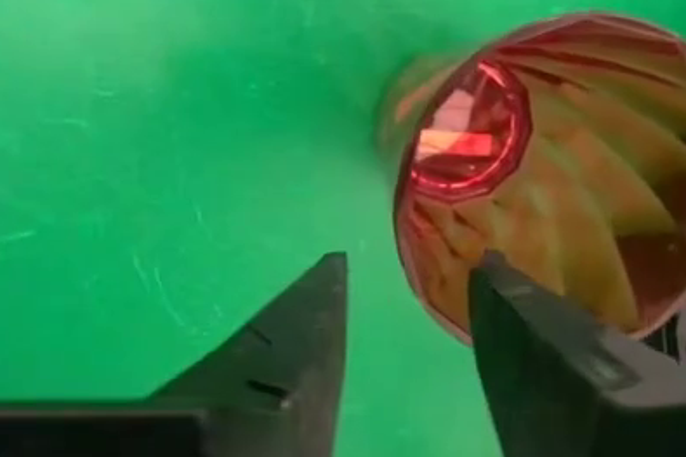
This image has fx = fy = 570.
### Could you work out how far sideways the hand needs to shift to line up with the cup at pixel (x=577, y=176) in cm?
5cm right

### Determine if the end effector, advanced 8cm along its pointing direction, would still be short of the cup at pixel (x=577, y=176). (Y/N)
N

